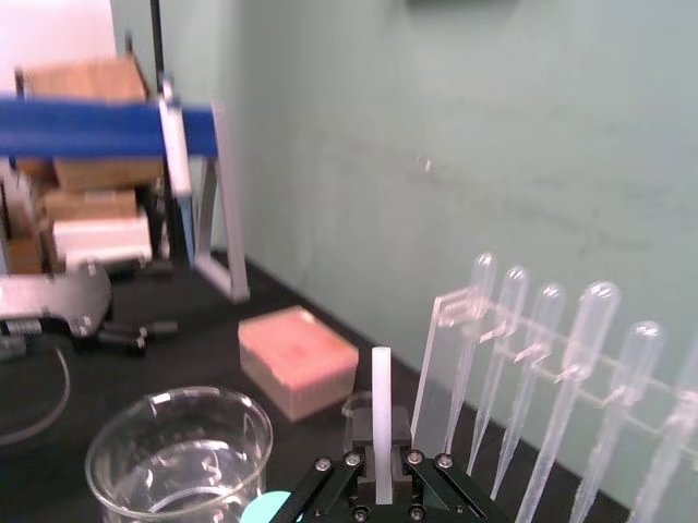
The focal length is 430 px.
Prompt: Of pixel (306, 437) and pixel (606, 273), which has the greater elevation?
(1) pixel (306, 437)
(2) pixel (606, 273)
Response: 2

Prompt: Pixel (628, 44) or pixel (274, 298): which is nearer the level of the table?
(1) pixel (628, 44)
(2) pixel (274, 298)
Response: 2

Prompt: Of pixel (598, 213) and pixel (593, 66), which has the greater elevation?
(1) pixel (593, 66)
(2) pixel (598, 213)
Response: 1

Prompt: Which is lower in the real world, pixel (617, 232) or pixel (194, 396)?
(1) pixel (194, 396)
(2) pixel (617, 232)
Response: 1

